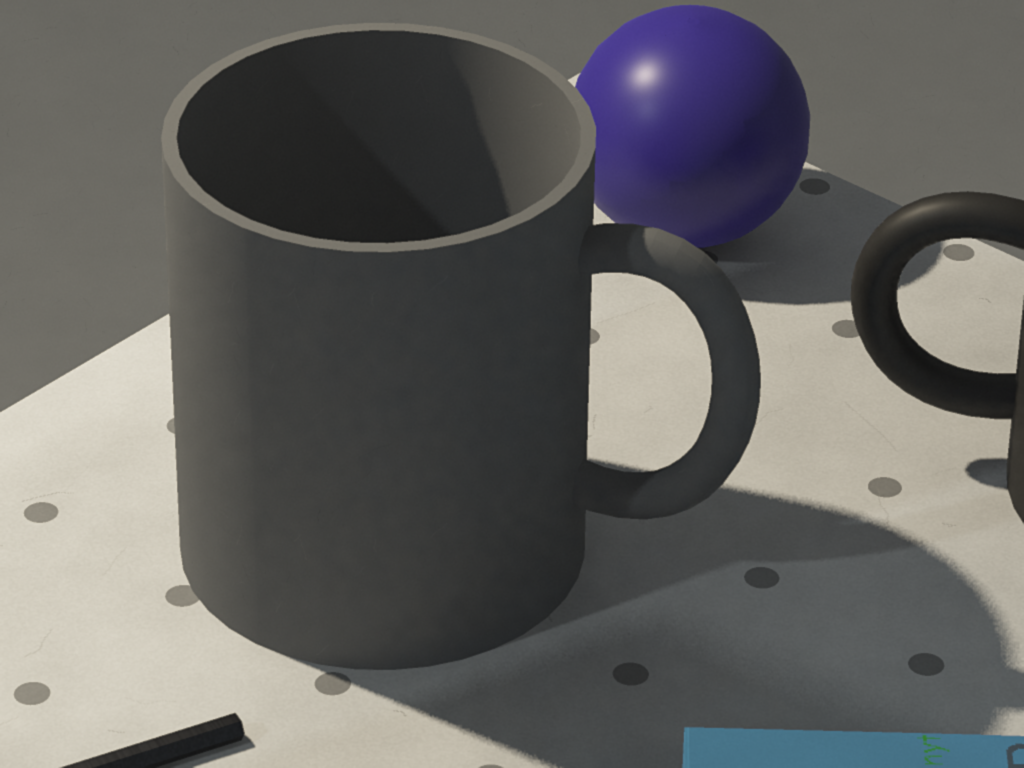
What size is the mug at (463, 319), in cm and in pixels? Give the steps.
Actual size ~ 12.9 cm
Opposite edges: (450, 29), (479, 653)
Apparent size = sqrt((479 - 450)**2 + (653 - 29)**2) = 625 px
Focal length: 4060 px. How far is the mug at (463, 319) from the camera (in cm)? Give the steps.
Distance = focal length * actual size / apparent size = 4060 * 12.9 / 625 = 83.8 cm
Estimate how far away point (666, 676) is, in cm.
82.9
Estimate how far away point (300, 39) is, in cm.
83.6
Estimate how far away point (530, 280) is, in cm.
78.9
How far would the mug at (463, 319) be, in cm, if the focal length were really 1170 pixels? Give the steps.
Distance = focal length * actual size / apparent size = 1170 * 12.9 / 625 = 24.1 cm
